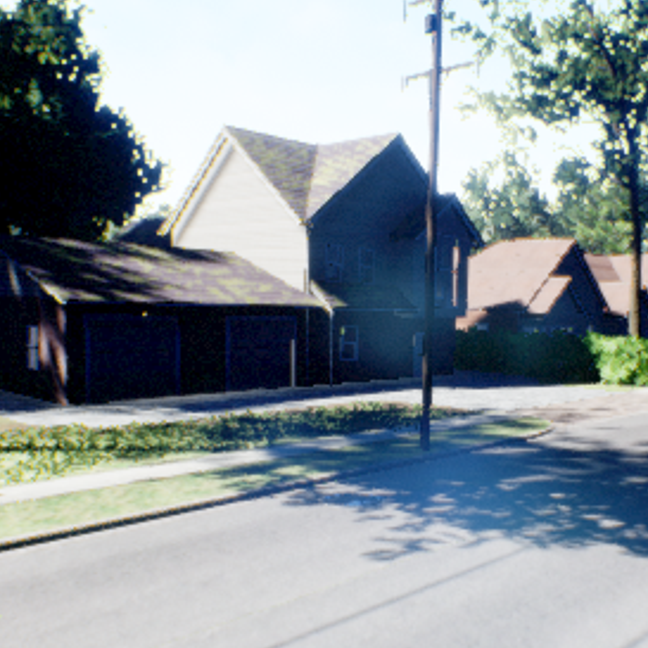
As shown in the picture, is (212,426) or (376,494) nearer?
(376,494)

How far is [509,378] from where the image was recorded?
37402 mm

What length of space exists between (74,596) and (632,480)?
11364mm

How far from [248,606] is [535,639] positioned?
3.45m

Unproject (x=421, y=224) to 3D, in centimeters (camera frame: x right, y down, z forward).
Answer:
(466, -446, 3512)

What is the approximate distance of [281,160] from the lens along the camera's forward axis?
118ft

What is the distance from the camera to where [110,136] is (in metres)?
62.4

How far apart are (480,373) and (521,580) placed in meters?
30.5

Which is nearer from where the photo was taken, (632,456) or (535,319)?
(632,456)

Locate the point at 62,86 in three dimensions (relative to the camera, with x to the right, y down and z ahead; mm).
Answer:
(-21337, -19593, 69697)

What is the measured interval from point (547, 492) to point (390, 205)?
23.1 metres

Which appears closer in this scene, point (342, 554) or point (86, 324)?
point (342, 554)

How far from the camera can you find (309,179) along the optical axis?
35.8 metres

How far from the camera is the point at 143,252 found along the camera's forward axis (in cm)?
3235

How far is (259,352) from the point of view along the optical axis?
103ft

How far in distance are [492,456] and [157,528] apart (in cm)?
882

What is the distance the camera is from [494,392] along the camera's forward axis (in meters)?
31.3

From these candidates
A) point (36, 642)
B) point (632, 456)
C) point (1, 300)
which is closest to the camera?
point (36, 642)

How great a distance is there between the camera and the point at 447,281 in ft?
122

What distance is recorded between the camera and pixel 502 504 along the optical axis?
13638 millimetres

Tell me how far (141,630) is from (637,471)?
12.1 metres

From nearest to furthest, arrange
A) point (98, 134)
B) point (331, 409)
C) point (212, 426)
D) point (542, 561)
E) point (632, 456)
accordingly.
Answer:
point (542, 561), point (632, 456), point (212, 426), point (331, 409), point (98, 134)

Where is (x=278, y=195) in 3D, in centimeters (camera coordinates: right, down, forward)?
(-165, -524, 3306)
